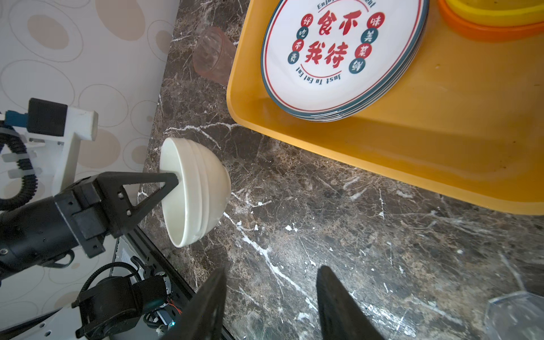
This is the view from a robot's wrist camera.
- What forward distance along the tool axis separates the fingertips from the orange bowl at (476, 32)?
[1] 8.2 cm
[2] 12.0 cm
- 2
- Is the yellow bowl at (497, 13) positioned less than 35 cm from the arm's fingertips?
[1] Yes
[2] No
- 1
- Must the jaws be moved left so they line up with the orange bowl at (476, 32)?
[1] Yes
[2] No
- 2
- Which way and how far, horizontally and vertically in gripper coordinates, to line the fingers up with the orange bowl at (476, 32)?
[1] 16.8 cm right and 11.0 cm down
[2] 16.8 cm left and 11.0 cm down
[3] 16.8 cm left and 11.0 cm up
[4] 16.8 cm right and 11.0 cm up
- 4
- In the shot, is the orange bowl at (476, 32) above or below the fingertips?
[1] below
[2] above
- 2
